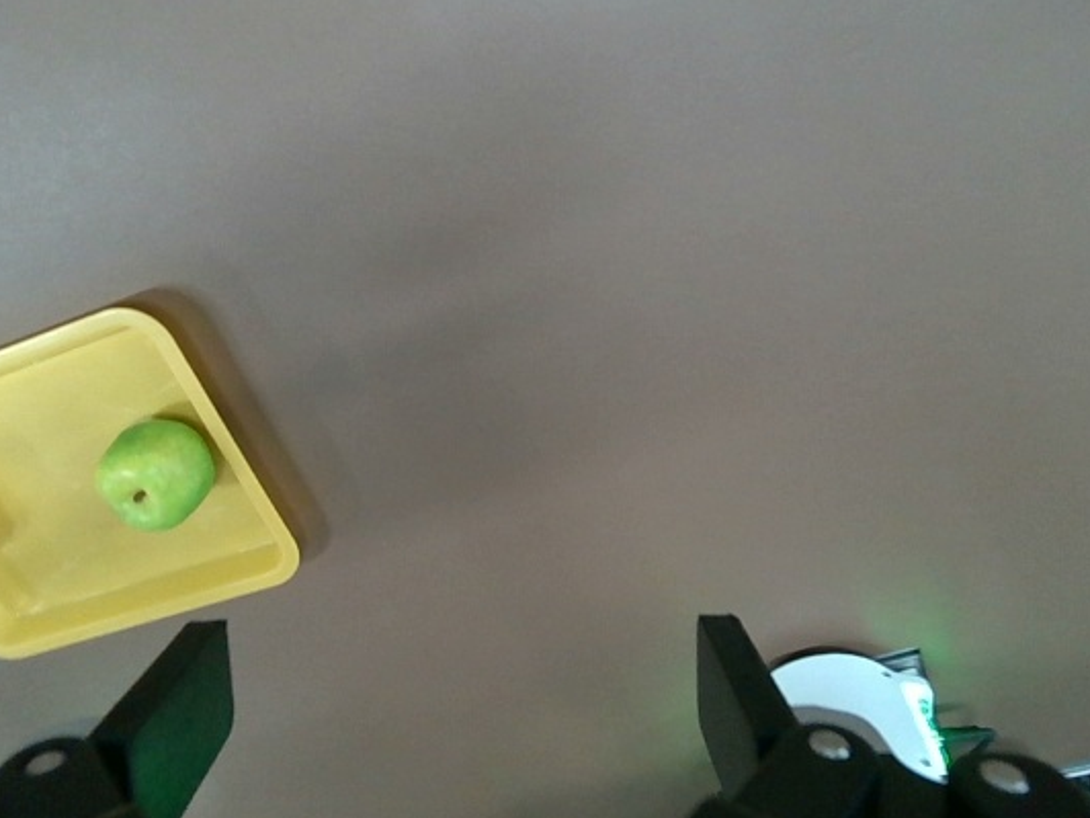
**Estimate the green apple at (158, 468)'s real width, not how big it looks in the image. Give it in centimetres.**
8.1cm

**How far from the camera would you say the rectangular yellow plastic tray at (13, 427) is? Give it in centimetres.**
63.9cm

